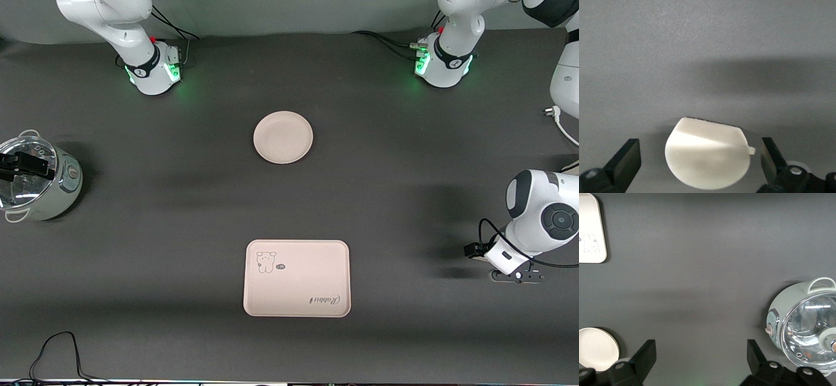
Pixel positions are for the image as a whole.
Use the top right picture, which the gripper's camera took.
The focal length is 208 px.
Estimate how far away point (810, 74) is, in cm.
17.1
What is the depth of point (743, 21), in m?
0.170
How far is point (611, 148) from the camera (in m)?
0.195
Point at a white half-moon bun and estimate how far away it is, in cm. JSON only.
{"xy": [707, 154], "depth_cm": 15.4}
